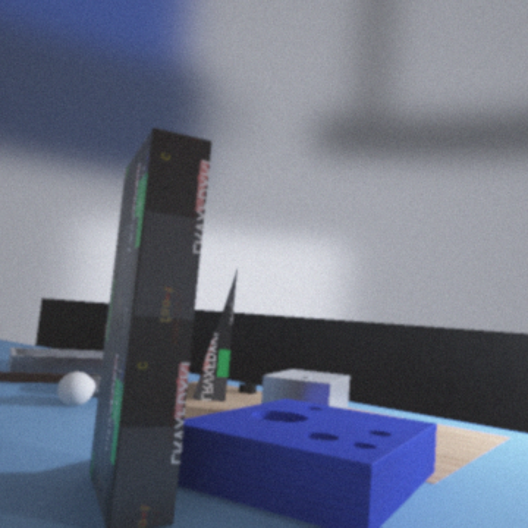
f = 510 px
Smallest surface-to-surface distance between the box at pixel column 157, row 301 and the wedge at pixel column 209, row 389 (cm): 25
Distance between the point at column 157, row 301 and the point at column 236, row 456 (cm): 9
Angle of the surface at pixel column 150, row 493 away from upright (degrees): 0
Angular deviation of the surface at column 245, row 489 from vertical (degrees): 0
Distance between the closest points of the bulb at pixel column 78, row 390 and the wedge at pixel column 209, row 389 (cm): 9
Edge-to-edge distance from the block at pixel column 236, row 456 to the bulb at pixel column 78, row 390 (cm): 19
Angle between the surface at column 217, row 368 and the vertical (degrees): 0
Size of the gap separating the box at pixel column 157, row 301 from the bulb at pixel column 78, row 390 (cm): 19
